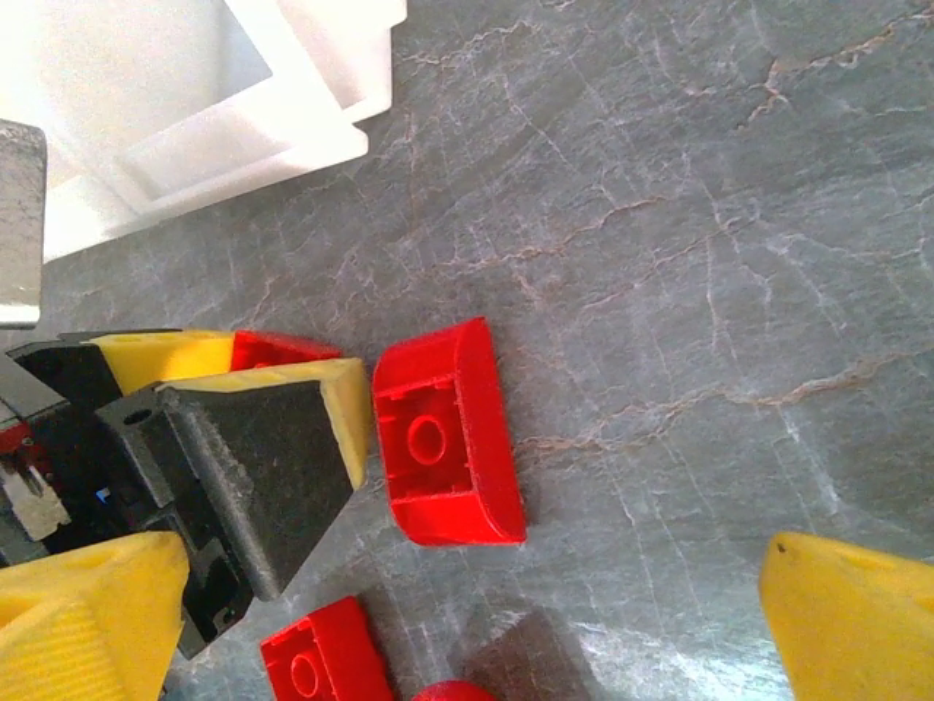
In the image, is the studded red block near (257, 349) down or up with respect to the red lego near (453, 482)?
Answer:
up
Horizontal position check: is the red lego near (453, 482) right or left of the studded red block near (257, 349) in the image?
Answer:
right
Would a 10 cm advance of the gripper push its fingertips past the spot where they're even with the red lego near (453, 482)?
Answer:
yes
